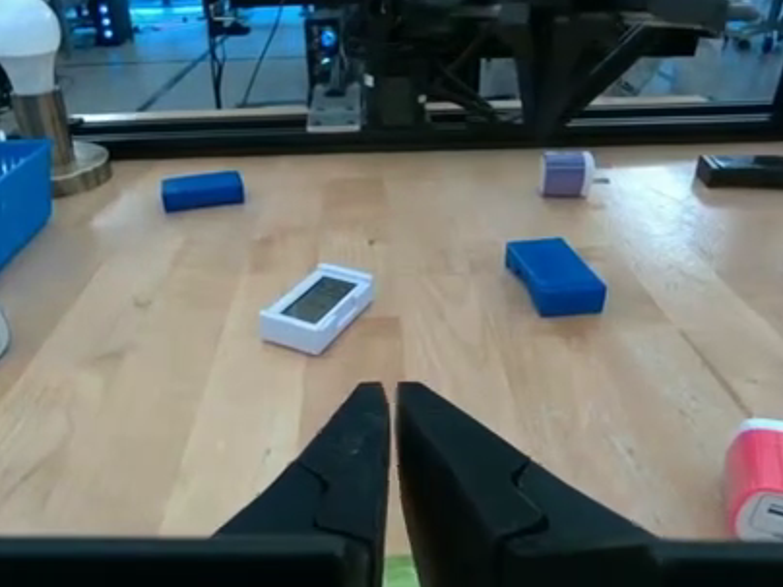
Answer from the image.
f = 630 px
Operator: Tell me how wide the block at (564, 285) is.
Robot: About 0.038 meters.
